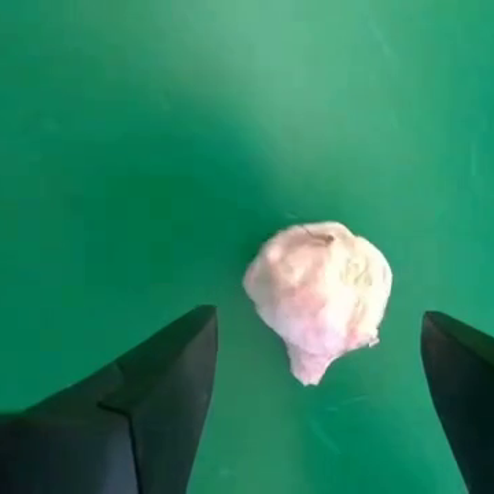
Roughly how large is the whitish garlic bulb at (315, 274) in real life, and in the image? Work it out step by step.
Actual size ≈ 4.0 cm
Edge pixels: (289, 228), (357, 347)
Size in pixels = √((357 - 289)² + (347 - 228)²) = 137 px
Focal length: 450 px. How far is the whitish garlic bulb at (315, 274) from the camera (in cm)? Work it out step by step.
Distance = focal length × actual size / size in pixels = 450 × 4.0 / 137 = 13.1 cm
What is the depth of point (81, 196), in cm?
14.4
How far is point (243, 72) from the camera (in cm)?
14.3
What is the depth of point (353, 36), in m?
0.145
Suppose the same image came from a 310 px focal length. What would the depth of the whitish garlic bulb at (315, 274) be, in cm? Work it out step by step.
Distance = focal length × actual size / size in pixels = 310 × 4.0 / 137 = 9.1 cm
